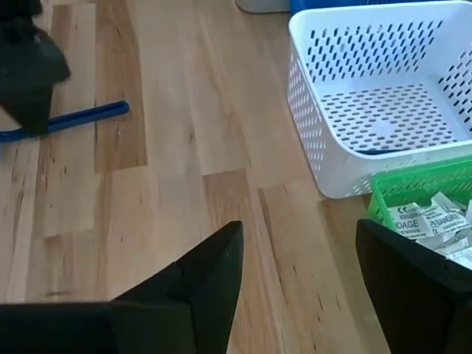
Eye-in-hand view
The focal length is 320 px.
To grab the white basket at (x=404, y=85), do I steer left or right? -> right
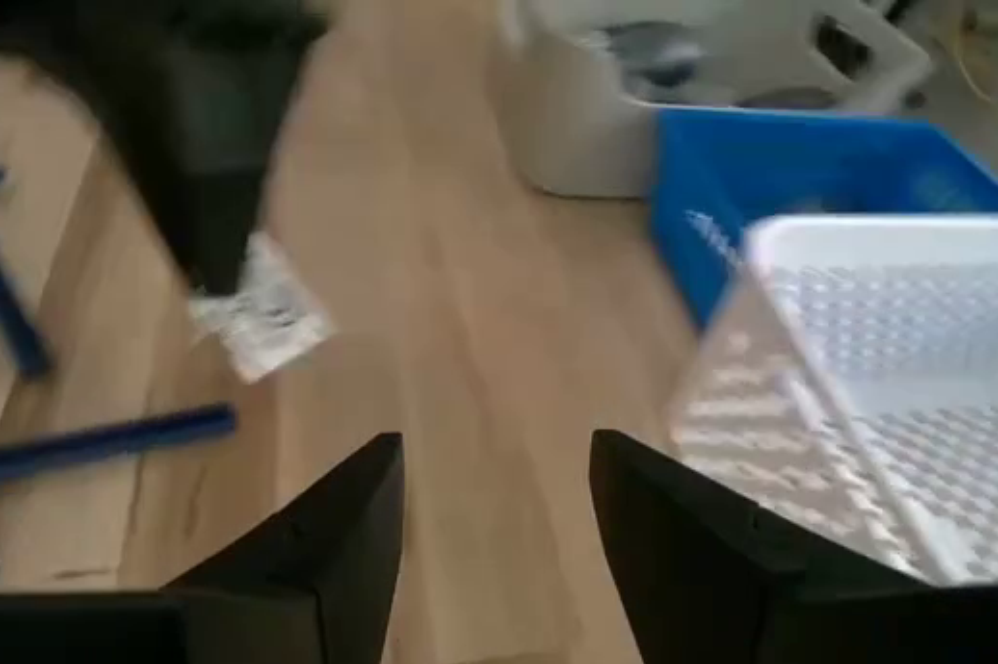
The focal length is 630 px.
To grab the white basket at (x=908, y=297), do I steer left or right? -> right
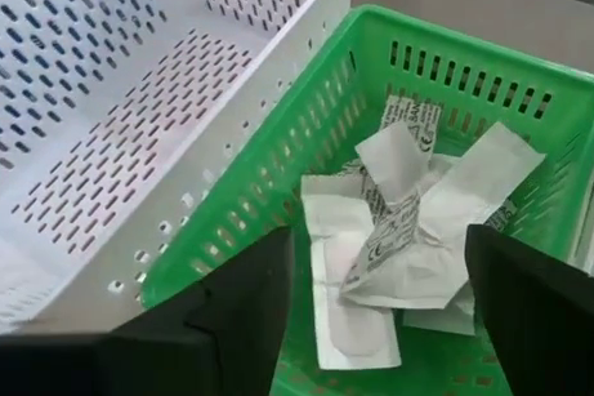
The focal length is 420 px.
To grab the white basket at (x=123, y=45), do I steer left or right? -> left
